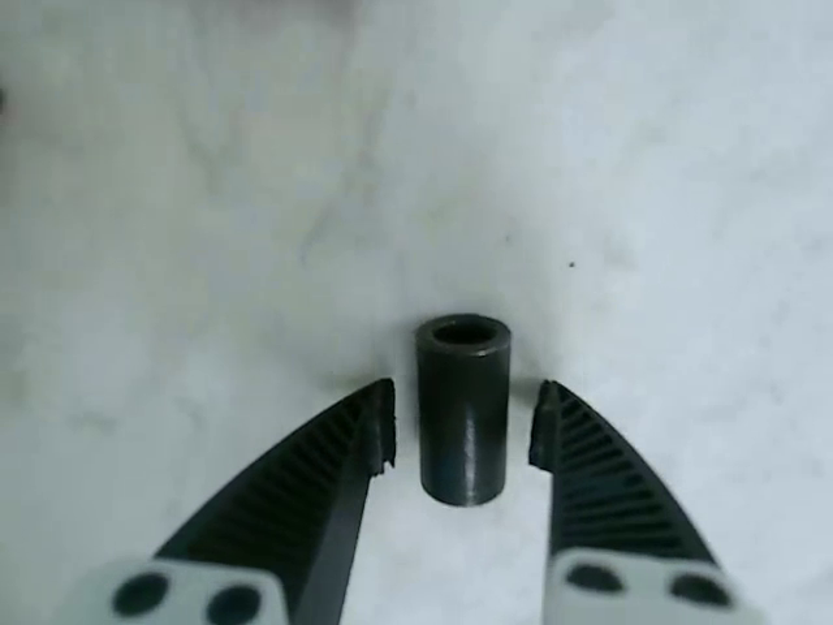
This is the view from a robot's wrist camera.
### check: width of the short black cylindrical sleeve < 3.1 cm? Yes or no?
yes

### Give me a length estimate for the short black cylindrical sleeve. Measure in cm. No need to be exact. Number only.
4

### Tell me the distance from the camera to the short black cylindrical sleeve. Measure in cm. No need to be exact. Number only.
11

